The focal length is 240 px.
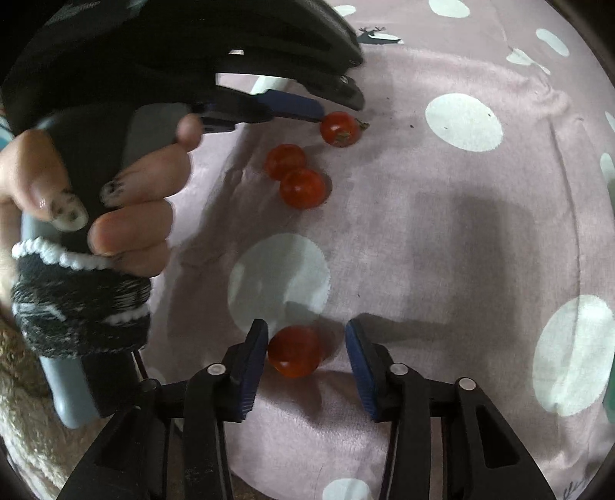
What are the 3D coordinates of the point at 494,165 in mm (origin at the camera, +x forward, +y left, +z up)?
(119, -135, 71)

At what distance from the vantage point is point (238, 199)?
17.9cm

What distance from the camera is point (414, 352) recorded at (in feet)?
0.371

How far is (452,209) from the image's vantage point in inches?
4.92

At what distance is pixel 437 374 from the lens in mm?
104

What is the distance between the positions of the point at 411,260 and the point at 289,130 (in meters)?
0.148

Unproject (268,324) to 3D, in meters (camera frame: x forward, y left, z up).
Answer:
(0.145, 0.024, -0.038)

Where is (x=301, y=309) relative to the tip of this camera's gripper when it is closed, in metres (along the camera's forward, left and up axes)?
(0.013, 0.004, 0.009)

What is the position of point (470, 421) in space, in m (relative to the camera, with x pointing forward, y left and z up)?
(0.047, -0.050, -0.048)

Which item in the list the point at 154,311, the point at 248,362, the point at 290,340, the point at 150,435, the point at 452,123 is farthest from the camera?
the point at 154,311

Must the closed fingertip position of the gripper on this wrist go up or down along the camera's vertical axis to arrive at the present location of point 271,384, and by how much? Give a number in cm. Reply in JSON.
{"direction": "down", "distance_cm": 3.9}

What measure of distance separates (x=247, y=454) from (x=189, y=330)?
106mm

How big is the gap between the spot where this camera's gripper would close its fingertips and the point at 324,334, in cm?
1.2

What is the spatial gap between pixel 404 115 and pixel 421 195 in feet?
0.267

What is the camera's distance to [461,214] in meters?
0.122

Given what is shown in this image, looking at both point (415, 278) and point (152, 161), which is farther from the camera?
point (415, 278)

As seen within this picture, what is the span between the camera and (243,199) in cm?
17.7

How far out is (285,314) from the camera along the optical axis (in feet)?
0.471

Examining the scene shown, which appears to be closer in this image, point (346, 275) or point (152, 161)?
point (152, 161)

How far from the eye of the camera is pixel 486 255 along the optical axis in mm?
110

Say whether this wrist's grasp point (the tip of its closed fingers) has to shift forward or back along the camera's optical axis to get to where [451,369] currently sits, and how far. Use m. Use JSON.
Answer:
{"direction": "back", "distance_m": 0.027}

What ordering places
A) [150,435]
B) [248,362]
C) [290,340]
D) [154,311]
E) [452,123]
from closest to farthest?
[150,435] < [248,362] < [290,340] < [452,123] < [154,311]

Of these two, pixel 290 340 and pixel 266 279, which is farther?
pixel 266 279

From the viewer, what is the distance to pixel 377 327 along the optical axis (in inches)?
4.90

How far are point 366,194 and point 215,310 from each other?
0.438ft

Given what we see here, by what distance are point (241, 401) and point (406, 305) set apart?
97mm

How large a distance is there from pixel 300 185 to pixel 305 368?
10.8cm
